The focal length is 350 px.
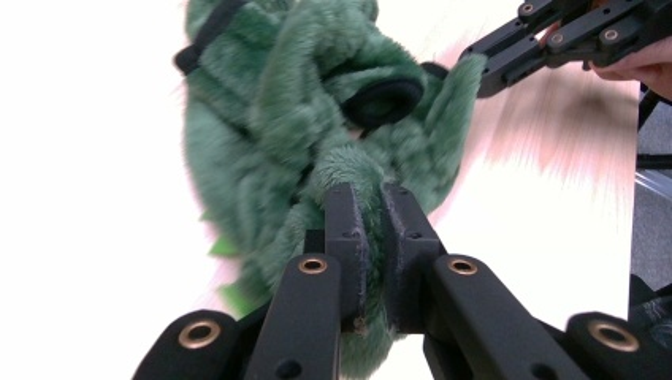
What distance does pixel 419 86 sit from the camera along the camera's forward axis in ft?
0.584

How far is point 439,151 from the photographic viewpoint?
0.560 ft

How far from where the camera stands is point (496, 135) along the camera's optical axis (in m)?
0.245

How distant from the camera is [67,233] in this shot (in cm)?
16.3

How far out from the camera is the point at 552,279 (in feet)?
0.649

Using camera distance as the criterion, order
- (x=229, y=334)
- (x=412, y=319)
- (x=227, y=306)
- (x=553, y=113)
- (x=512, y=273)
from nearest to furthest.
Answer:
(x=229, y=334) → (x=412, y=319) → (x=227, y=306) → (x=512, y=273) → (x=553, y=113)

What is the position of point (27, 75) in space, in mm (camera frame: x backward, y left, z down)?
(-202, 182, -68)

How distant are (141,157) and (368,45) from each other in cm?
13.6

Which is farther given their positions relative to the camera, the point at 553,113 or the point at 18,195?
the point at 553,113

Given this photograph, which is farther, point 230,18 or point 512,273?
point 512,273

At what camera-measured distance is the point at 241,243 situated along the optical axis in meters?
0.165

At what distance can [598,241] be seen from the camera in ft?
0.711

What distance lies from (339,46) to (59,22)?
199 mm

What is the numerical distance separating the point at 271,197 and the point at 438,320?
4.18 inches

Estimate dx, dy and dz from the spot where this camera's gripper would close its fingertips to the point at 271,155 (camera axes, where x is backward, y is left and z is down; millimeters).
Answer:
(-47, 40, -23)

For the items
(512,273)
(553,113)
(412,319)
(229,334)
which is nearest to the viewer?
(229,334)

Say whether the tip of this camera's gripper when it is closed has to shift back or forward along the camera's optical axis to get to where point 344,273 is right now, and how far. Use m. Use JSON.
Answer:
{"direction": "back", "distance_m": 0.034}

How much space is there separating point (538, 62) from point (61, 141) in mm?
265

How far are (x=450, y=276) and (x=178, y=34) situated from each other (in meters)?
0.250

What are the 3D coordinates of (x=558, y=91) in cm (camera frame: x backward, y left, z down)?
(-28.2, -18.4, -8.2)

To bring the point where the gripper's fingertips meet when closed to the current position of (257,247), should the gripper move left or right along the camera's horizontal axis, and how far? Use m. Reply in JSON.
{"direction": "left", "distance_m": 0.045}

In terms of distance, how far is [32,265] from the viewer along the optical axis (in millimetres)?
154

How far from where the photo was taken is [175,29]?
0.787ft

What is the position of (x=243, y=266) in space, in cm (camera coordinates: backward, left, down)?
(-16.7, 4.5, 3.7)

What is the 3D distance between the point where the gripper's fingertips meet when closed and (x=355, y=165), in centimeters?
3.0

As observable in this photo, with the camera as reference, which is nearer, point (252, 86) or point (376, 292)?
point (376, 292)

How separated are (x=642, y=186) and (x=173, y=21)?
1652 mm
